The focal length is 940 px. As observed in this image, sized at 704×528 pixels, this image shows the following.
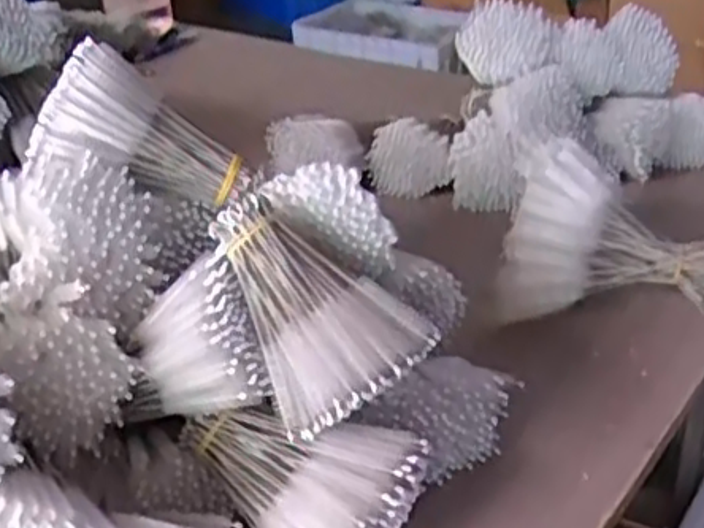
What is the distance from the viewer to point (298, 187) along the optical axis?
60.3 cm

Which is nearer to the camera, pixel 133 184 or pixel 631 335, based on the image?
pixel 133 184

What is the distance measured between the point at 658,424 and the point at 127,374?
1.176 feet

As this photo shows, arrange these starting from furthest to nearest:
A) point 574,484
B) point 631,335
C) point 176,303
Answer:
point 631,335
point 574,484
point 176,303

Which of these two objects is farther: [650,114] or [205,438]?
[650,114]

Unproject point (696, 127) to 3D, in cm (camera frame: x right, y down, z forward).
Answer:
(36.1, -14.3, 96.0)

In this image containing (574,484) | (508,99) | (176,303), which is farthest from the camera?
(508,99)

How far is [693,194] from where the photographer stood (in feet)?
2.998

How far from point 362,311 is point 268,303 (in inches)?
2.16

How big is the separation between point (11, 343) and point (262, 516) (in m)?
0.166

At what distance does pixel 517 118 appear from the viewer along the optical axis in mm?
916

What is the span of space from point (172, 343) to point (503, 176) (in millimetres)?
502

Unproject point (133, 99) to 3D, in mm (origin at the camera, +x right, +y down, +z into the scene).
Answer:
(-138, -105, 604)

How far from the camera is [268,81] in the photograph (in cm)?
132.6

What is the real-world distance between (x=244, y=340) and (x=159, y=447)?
9.3 centimetres

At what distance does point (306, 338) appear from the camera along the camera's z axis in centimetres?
52.8

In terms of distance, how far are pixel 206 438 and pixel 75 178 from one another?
0.174m

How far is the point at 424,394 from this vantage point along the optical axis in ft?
1.933

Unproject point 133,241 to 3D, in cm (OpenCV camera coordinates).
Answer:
(-13.1, -1.4, 57.6)

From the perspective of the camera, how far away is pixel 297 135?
40.20 inches

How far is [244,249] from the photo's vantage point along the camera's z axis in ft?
1.839

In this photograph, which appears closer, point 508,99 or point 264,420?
point 264,420

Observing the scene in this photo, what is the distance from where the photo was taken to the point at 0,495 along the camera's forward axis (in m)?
0.444
